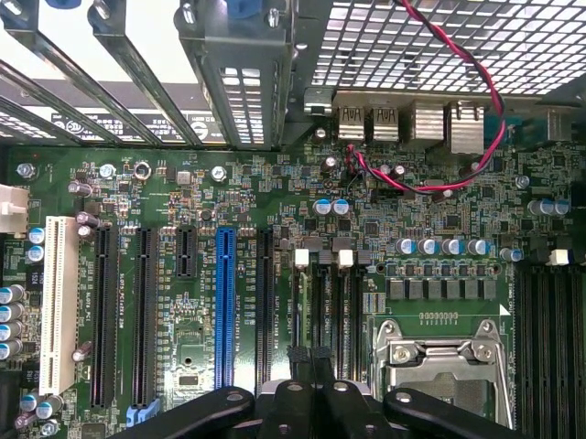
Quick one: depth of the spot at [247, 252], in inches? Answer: ~7.6 in
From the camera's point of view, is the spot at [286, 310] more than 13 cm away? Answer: Yes
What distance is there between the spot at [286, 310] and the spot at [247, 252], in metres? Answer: ~0.037 m
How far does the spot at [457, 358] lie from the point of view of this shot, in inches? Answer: ~7.5 in
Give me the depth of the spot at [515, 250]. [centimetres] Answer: ~19.7 cm
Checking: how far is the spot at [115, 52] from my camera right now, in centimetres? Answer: ~9.6 cm
